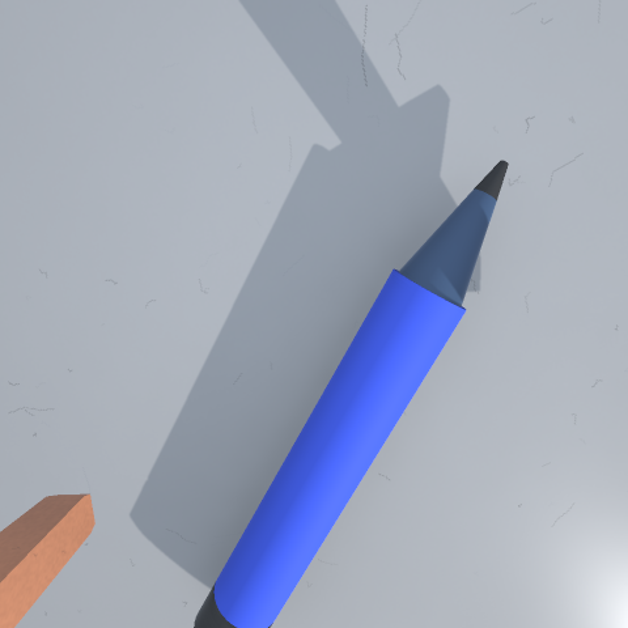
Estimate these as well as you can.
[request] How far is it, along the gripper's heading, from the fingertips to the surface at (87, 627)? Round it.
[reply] Estimated 0.02 m.
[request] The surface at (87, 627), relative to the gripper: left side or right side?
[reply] Left for the surface at (87, 627).
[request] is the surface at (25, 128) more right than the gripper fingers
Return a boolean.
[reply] false
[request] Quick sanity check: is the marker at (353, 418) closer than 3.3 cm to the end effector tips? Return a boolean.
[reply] true
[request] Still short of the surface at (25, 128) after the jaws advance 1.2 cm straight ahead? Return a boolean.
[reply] true
